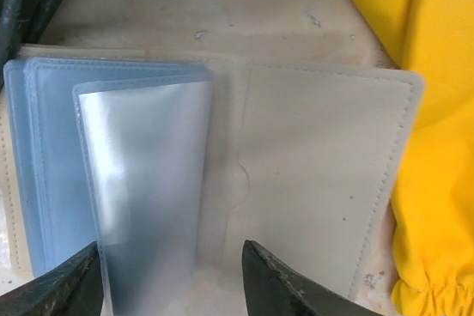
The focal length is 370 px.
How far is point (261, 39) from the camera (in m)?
0.16
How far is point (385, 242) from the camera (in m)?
0.20
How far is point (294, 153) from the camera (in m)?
0.16
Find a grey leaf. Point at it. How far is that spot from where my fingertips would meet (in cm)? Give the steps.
Where the fingertips would meet: pixel (174, 248), depth ≈ 14.9 cm
Grey leaf: pixel (146, 185), depth ≈ 12.9 cm
Forward = object depth - fingertip depth = 12.9 - 14.9 = -2.0 cm
Right of the fingertips ≈ -0.9 cm
Down from the fingertips ≈ -2.4 cm
Straight-line distance = √(forward² + right² + down²) = √((-2.0)² + (-0.9)² + (-2.4)²) = 3.3 cm
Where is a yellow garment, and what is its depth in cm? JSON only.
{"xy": [472, 160], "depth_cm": 16.9}
